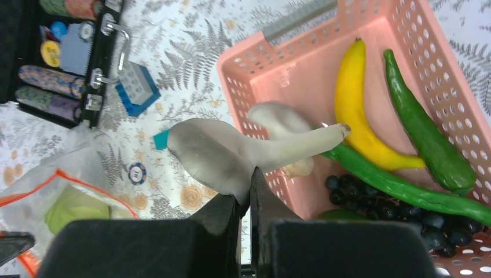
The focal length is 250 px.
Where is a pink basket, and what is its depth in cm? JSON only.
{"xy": [285, 72], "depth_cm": 34.7}
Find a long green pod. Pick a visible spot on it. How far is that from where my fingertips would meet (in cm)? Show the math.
Where the fingertips would meet: at (246, 172), depth: about 14.9 cm
Long green pod: at (452, 172), depth: about 24.0 cm
Forward = object depth - fingertip depth = 24.0 - 14.9 = 9.1 cm
Right of the fingertips: about 19.9 cm
Down from the fingertips: about 1.1 cm
Distance = sqrt(forward^2 + right^2 + down^2) = sqrt(9.1^2 + 19.9^2 + 1.1^2) = 21.9 cm
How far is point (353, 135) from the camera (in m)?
0.281
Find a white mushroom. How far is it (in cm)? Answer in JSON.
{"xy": [219, 154], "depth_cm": 11.8}
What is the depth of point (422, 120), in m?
0.268
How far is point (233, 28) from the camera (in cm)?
37.8
